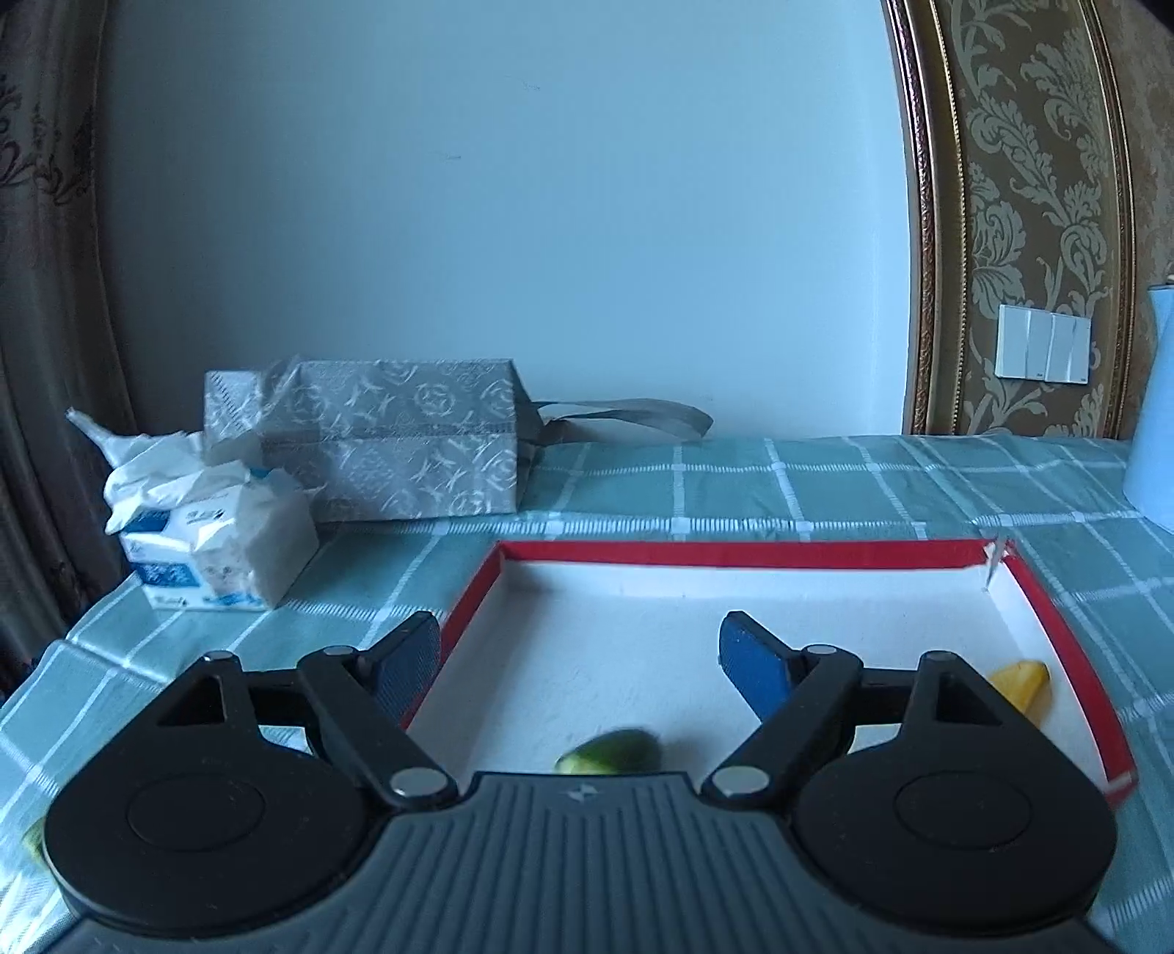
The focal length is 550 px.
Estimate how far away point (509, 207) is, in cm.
60.5
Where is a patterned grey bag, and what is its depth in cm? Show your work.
Location: (393, 439)
Endpoints: (457, 515), (458, 361)
Size in pixels = √((458 - 457)² + (515 - 361)²) = 154 px
Physical size ≈ 11.6 cm
Depth = focal length × physical size / size in pixels = 550 × 11.6 / 154 = 41.4 cm
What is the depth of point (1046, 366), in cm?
49.6
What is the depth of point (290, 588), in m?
0.353
